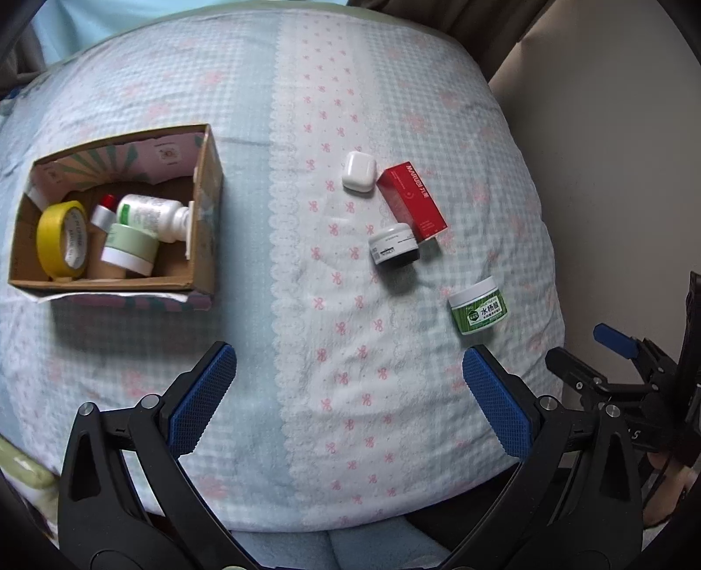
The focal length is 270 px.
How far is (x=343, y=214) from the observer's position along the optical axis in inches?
13.38

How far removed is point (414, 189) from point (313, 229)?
0.451ft

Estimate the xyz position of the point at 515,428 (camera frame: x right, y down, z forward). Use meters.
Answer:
(0.052, 0.051, 0.062)

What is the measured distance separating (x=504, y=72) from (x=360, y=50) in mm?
541

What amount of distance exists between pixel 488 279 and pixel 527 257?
176 millimetres

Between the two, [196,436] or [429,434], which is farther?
[429,434]

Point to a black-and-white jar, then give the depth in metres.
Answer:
(394,249), 0.298 metres

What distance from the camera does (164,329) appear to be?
0.845 ft

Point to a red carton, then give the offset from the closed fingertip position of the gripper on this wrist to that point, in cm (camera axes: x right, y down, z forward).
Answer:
(411,203), offset (7.5, -11.5, 19.2)

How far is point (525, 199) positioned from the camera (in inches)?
16.94

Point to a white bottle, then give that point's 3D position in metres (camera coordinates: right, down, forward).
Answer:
[149,217], at (-0.221, -0.056, 0.232)

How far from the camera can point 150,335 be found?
0.25 meters

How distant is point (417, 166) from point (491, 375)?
0.35 meters

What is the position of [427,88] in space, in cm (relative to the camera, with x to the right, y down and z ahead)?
(14.9, -34.8, 42.3)

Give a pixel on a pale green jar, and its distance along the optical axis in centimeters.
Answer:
(129, 249), 21.1 centimeters

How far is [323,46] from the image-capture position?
38.7cm

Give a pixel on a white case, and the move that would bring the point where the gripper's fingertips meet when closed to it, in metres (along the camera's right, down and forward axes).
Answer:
[359,171], offset (0.011, -0.162, 0.208)

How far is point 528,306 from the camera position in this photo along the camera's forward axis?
1.254 ft

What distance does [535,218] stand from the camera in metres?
0.43

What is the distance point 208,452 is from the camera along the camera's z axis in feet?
0.77

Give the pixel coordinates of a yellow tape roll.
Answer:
(59, 239)

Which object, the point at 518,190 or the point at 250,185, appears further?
the point at 518,190

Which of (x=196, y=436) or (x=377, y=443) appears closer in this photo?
(x=196, y=436)
